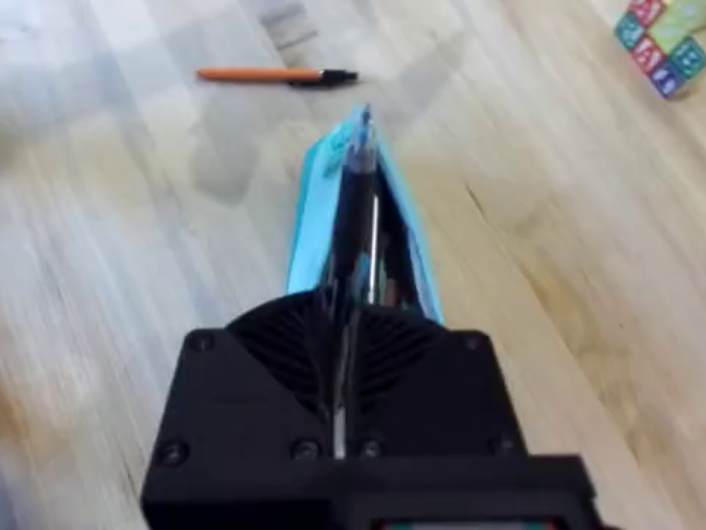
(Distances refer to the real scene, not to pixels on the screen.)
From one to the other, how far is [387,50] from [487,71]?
0.10m

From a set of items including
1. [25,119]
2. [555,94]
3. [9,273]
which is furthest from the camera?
[555,94]

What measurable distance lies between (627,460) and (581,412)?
0.05 metres

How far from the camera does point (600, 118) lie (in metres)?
0.51

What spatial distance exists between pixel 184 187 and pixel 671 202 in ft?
1.40

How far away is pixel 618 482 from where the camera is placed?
40.8 centimetres

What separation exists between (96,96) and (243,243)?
190mm

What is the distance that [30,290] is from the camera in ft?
1.32

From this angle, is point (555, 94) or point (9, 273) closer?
point (9, 273)

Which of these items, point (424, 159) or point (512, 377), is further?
point (424, 159)

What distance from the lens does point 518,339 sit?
43.4 cm

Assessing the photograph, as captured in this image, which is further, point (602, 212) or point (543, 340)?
point (602, 212)

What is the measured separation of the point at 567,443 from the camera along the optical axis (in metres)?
0.41

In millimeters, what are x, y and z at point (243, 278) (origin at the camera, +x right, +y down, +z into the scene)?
(-87, 11, 424)

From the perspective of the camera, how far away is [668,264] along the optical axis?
0.47 meters

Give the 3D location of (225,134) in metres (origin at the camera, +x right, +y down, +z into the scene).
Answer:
(-0.111, -0.113, 0.463)

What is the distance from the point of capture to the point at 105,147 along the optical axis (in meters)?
0.45

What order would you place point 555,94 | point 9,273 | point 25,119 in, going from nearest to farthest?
1. point 9,273
2. point 25,119
3. point 555,94

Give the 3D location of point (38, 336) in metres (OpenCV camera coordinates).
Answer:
(-0.234, 0.053, 0.393)

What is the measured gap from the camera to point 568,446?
412 millimetres

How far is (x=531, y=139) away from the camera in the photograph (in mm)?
496

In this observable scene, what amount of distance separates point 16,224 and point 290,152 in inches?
8.95

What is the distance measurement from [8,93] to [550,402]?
0.52m
